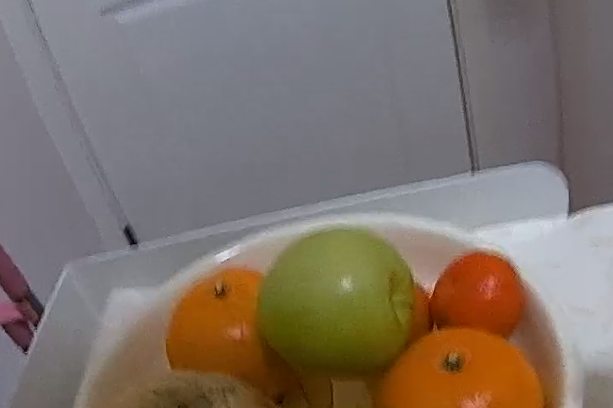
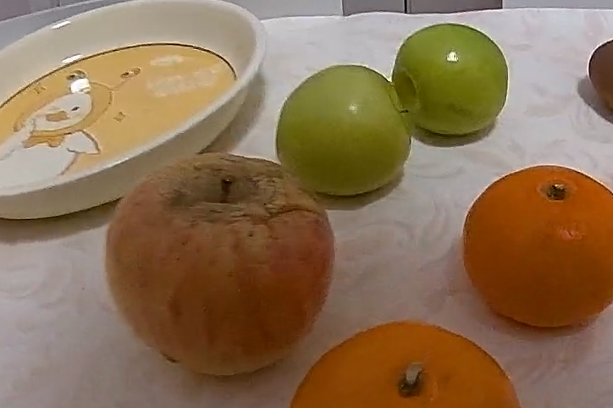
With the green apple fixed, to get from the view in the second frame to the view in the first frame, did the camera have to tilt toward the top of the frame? yes
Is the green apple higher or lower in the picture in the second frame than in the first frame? higher
